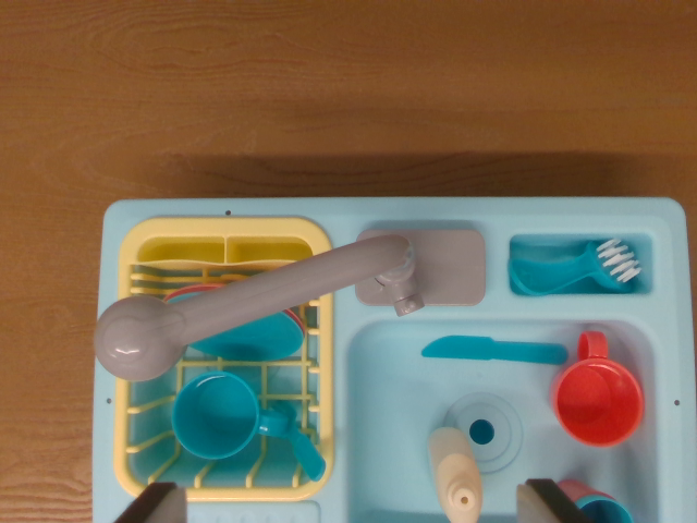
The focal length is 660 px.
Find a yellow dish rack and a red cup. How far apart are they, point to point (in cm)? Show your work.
Yellow dish rack: at (168, 255), depth: about 46.9 cm
Red cup: at (596, 394), depth: about 49.0 cm
Gap across the image: about 32.4 cm
Depth gap = 49.0 - 46.9 = 2.1 cm
Distance = sqrt(gap across the image^2 + depth gap^2) = sqrt(32.4^2 + 2.1^2) = 32.5 cm
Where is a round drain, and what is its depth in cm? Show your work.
Pixel: (485, 416)
Edges: (465, 396), (512, 460)
Apparent size = sqrt((512 - 465)^2 + (460 - 396)^2) = 79 px
Real size: about 5.7 cm
Distance from the camera = focal length * real size / apparent size = 660 * 5.7 / 79 = 47.6 cm
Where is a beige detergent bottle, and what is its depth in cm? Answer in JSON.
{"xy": [455, 473], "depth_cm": 39.8}
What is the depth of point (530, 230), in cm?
44.3
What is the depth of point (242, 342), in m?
0.48
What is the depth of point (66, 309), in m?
0.56
